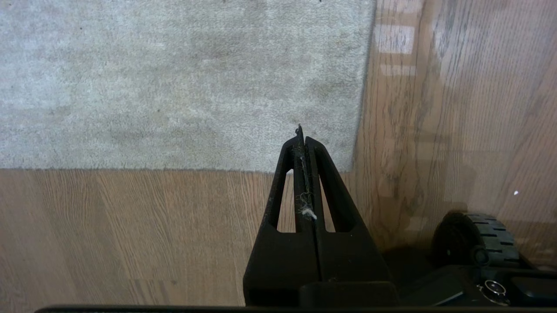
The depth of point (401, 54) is 43.1 centimetres.
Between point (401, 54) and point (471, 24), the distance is 10.4 centimetres.
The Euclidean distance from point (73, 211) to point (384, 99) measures 65.6 centimetres.
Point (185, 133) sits 48.4 centimetres from the camera.
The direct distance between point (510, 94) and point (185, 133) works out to 54.1 centimetres.
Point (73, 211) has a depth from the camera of 59.1 centimetres.
